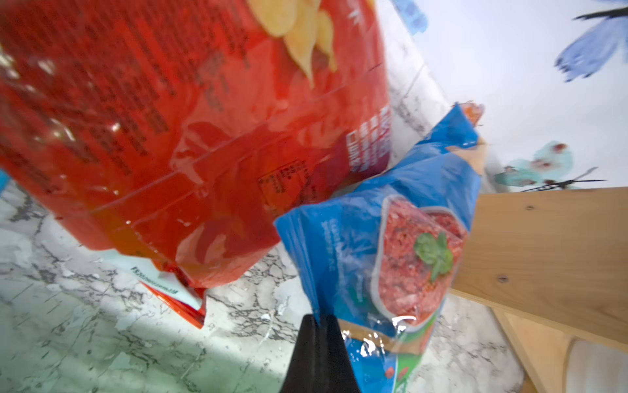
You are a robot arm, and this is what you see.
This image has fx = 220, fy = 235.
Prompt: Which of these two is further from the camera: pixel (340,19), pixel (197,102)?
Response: pixel (340,19)

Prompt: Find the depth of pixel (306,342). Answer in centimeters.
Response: roughly 7.5 centimetres

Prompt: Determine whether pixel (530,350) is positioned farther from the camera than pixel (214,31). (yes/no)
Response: yes

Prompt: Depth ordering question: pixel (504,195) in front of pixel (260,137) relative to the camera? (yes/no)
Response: no

